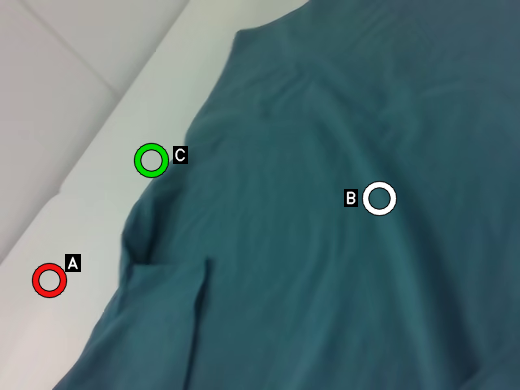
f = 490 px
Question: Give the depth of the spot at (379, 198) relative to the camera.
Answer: About 33.1 centimeters.

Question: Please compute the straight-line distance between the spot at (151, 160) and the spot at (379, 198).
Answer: About 37.8 centimeters.

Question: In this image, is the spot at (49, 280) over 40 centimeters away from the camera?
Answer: Yep.

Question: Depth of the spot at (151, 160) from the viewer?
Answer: About 63.3 centimeters.

